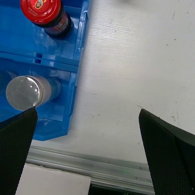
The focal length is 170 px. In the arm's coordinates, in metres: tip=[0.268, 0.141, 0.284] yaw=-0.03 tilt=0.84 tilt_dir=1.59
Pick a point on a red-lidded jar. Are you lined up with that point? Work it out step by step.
Red-lidded jar: at (42, 5)
Spot straight below the gripper: (98, 93)
Gap right in the image ~ -0.088 m
Gap up in the image ~ 0.151 m
Image right, in the arm's axes = (cos(yaw), sin(yaw)) = (cos(-0.03), sin(-0.03)) = (1.000, -0.030)
Image up, in the arm's axes = (-sin(yaw), cos(yaw)) = (0.030, 1.000)
Move = gap right * image right + gap up * image up = -0.088 * (1.000, -0.030) + 0.151 * (0.030, 1.000) = (-0.083, 0.154) m
New position = tip + move = (0.268, 0.141) + (-0.083, 0.154) = (0.185, 0.295) m
Distance to move = sqrt((-0.083)**2 + 0.154**2) = 0.175 m
Lined up (within 0.02 m)? 0.175 >= 0.02, so no
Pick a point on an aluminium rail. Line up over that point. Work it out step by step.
Aluminium rail: at (86, 164)
Spot straight below the gripper: (98, 93)
Gap right in the image ~ -0.028 m
Gap up in the image ~ -0.184 m
Image right, in the arm's axes = (cos(yaw), sin(yaw)) = (cos(-0.03), sin(-0.03)) = (1.000, -0.030)
Image up, in the arm's axes = (-sin(yaw), cos(yaw)) = (0.030, 1.000)
Move = gap right * image right + gap up * image up = -0.028 * (1.000, -0.030) + (-0.184) * (0.030, 1.000) = (-0.034, -0.183) m
New position = tip + move = (0.268, 0.141) + (-0.034, -0.183) = (0.234, -0.042) m
Distance to move = sqrt((-0.034)**2 + (-0.183)**2) = 0.186 m
Already lined up (within 0.02 m)? 0.186 >= 0.02, so no
